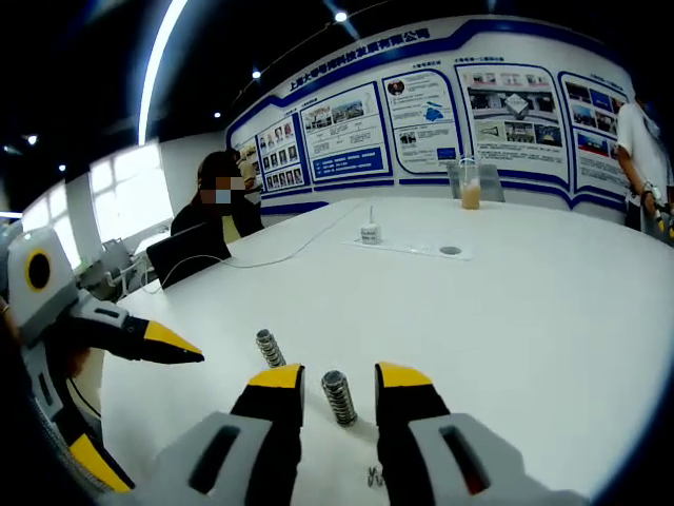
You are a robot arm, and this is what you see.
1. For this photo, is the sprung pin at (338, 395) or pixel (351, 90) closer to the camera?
the sprung pin at (338, 395)
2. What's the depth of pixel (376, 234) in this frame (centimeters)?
~45.5 cm
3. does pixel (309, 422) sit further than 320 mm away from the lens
no
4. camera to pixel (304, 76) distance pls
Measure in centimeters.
~213.9 cm
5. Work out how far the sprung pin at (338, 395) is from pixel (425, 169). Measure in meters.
~2.196 m
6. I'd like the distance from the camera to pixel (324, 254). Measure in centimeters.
~46.4 cm
